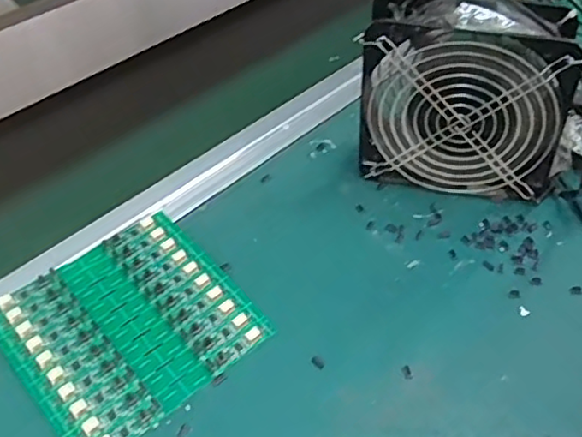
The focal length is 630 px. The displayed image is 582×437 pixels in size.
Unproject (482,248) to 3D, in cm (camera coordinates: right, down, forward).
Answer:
(14.5, 2.2, 46.8)

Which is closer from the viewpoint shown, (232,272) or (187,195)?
(232,272)

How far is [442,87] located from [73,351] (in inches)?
11.81

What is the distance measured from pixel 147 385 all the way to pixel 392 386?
150 mm

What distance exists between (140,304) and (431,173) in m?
0.24

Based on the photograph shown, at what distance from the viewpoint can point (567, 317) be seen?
424mm

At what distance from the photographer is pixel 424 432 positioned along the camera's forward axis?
380 mm

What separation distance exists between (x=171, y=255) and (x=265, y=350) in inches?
3.98

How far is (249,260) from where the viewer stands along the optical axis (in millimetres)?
470

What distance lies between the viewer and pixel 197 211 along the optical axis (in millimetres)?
502

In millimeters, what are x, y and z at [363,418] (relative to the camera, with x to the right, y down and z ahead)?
(45, 120, 388)

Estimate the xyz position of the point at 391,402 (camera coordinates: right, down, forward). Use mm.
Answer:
(63, 112, 393)

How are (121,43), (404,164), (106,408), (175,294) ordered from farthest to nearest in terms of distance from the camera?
(121,43) > (404,164) > (175,294) > (106,408)

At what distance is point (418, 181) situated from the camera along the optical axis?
19.96 inches

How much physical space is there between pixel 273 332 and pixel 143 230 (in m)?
0.13

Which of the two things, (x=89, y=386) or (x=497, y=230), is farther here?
(x=497, y=230)

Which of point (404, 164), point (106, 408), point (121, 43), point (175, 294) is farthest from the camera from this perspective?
point (121, 43)

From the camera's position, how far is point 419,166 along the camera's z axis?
1.630ft

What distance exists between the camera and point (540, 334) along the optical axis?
16.36 inches

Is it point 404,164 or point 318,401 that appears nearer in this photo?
point 318,401

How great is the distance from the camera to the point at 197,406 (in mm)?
398

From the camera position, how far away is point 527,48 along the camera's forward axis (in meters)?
0.40

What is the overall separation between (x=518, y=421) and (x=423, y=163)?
203 millimetres
